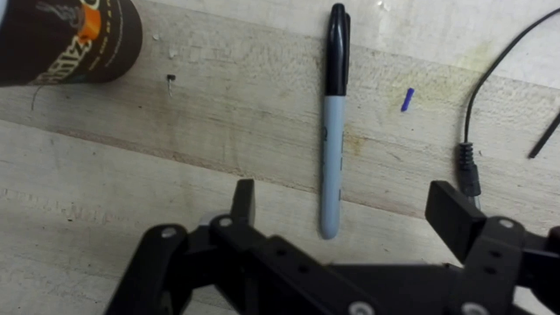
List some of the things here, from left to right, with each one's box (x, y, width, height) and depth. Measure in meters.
brown paper cup: [0, 0, 142, 86], 0.117 m
gray and black marker: [320, 4, 30, 235], 0.179 m
black cable with connector: [458, 8, 102, 201], 0.188 m
black plastic stick: [529, 113, 31, 45], 0.186 m

